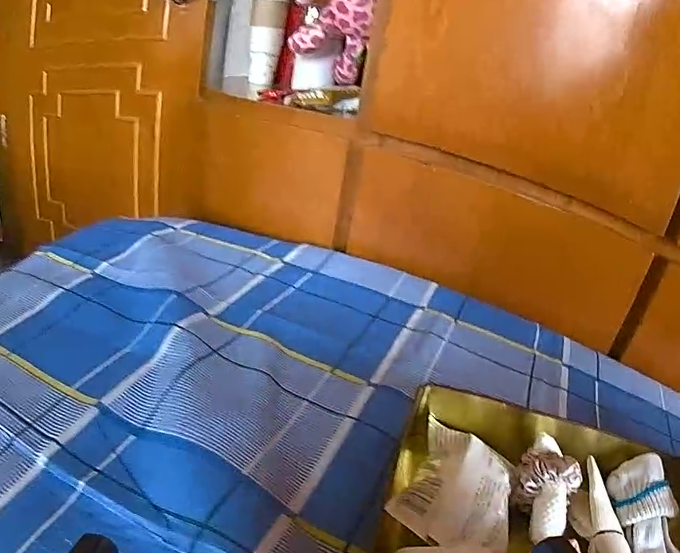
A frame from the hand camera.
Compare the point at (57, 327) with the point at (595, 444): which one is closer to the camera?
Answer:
the point at (595, 444)
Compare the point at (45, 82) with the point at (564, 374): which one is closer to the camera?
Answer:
the point at (564, 374)
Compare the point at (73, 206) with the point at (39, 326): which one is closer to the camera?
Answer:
the point at (39, 326)
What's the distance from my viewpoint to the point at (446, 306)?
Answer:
55.5 centimeters
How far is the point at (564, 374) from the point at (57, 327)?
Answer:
51.8 centimeters
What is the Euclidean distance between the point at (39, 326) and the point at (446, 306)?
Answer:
43.8 centimeters
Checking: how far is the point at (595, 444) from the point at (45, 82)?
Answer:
157.7 centimeters
